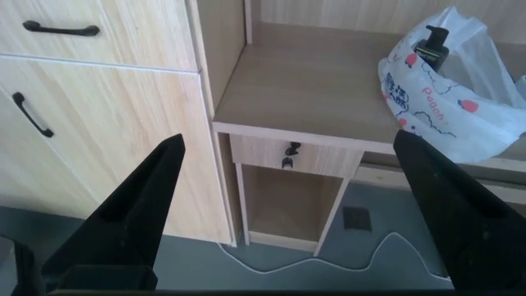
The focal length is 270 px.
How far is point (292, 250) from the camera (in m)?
1.03
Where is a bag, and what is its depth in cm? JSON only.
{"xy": [459, 107], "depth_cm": 43.9}
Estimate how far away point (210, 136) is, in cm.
56.1
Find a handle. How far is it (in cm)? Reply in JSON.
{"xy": [19, 99], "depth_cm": 53.6}
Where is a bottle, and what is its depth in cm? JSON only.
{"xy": [431, 50], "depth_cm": 53.6}
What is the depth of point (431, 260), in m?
1.00
